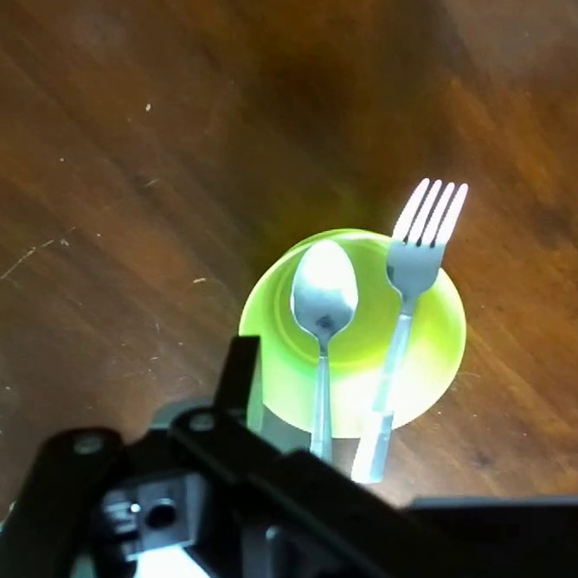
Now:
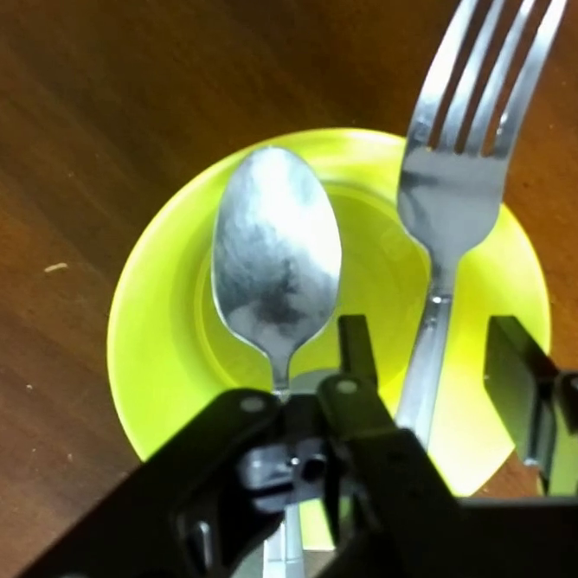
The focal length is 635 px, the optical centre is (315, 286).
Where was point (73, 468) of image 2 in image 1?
[202, 389]
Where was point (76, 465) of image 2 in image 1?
[204, 387]
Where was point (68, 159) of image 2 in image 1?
[210, 224]
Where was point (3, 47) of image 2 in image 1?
[179, 166]
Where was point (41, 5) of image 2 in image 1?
[201, 145]
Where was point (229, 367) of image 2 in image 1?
[297, 342]
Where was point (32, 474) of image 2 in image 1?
[179, 391]
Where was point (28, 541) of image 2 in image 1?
hidden
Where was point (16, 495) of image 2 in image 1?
[169, 402]
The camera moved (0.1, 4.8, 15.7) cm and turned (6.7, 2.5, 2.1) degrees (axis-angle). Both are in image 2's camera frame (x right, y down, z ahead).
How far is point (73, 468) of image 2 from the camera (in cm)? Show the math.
Match in image 1: (202, 389)
Lens distortion: small
Corrected for the turn = (202, 389) rotated by (-6.7, -2.5, -2.1) degrees = (175, 473)
Shift in x = 175 - 73 = 102 px
Pixels from centre = 175 - 315 = -140 px
Depth = (focal length * move right - pixels from centre * move ahead) / shift = (635 * 0.1 - (-140) * 15.7) / 102 = (63.5 - (-2198)) / 102 = 2261.5 / 102 = 22.2 cm
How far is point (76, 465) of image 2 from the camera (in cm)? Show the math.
Match in image 1: (204, 387)
Lens distortion: small
Corrected for the turn = (204, 387) rotated by (-6.7, -2.5, -2.1) degrees = (177, 471)
Shift in x = 177 - 76 = 101 px
Pixels from centre = 177 - 315 = -138 px
Depth = (focal length * move right - pixels from centre * move ahead) / shift = (635 * 0.1 - (-138) * 15.7) / 101 = (63.5 - (-2166.6)) / 101 = 2230.1 / 101 = 22.1 cm
